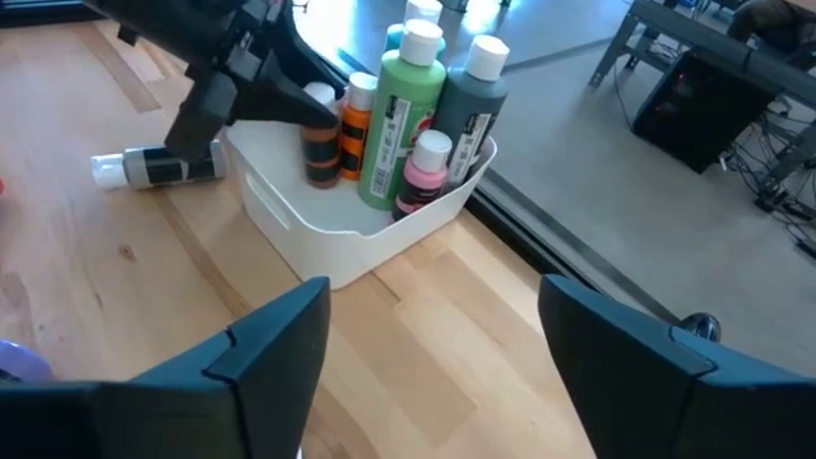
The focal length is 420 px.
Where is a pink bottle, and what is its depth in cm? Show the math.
Position in the image: (423, 172)
Endpoints: (404, 172), (443, 182)
Size in pixels = √((443 - 404)² + (182 - 172)²) = 40 px
True size ≈ 3.2 cm
Depth = focal length · true size / size in pixels = 420 · 3.2 / 40 = 33.6 cm
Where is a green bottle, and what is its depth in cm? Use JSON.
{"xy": [412, 70], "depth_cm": 29.5}
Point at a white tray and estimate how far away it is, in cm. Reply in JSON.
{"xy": [333, 236], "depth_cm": 26.0}
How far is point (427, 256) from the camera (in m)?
0.371
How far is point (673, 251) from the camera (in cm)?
177.4
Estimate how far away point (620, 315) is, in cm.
8.1
